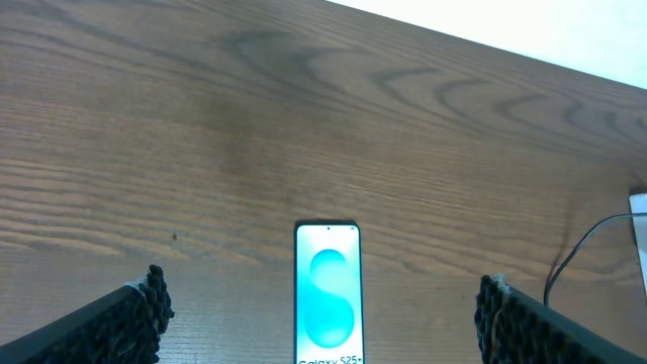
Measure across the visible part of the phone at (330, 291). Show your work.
Real size ≈ 7.2 cm
Edge pixels: (295, 291), (361, 291)
Apparent size = 361 − 295 = 66 px
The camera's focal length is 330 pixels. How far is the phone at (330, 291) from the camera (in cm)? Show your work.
Distance = focal length × real size ÷ apparent size = 330 × 7.2 ÷ 66 = 36.0 cm
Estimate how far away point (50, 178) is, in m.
0.31
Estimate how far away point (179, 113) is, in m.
0.36
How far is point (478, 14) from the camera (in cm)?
45.3
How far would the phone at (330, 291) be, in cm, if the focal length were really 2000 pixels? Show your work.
Distance = focal length × real size ÷ apparent size = 2000 × 7.2 ÷ 66 = 218.2 cm
